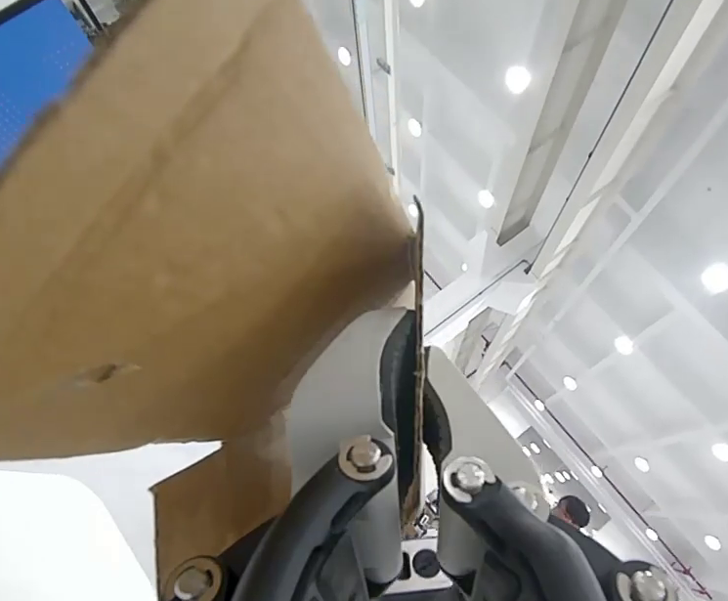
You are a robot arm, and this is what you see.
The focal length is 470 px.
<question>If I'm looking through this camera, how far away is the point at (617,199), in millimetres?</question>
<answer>3762 millimetres</answer>
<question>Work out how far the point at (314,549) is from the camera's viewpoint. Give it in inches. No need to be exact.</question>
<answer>3 inches</answer>
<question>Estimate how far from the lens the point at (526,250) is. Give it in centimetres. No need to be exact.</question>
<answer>541 centimetres</answer>
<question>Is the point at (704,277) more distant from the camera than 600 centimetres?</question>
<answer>No</answer>
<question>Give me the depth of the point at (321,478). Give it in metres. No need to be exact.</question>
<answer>0.08 metres</answer>
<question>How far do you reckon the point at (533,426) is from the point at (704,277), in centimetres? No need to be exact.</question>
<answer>434 centimetres</answer>
